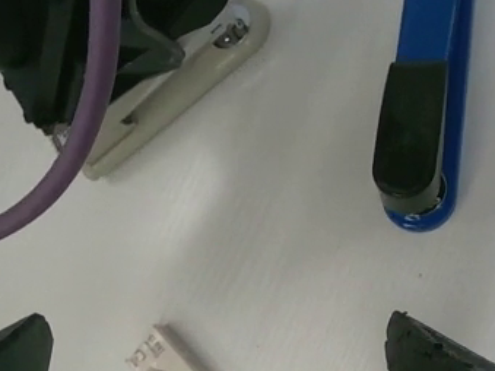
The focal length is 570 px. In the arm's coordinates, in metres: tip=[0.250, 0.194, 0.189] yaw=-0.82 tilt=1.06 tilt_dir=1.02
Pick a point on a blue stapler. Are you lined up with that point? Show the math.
Blue stapler: pixel (418, 143)
Where the gripper would land if it went straight down: (363, 326)
Error right in the image ≈ 0.038 m
Error up in the image ≈ 0.078 m
Image right, in the arm's axes = (cos(yaw), sin(yaw)) = (cos(-0.82), sin(-0.82)) = (0.682, -0.731)
Image up, in the arm's axes = (-sin(yaw), cos(yaw)) = (0.731, 0.682)
Move = error right × image right + error up × image up = 0.038 × (0.682, -0.731) + 0.078 × (0.731, 0.682) = (0.083, 0.025) m
Target = tip + move = (0.250, 0.194) + (0.083, 0.025) = (0.333, 0.219) m
Distance to move = √(0.083² + 0.025²) = 0.087 m
Lined up (within 0.02 m)? 0.087 ≥ 0.02, so no
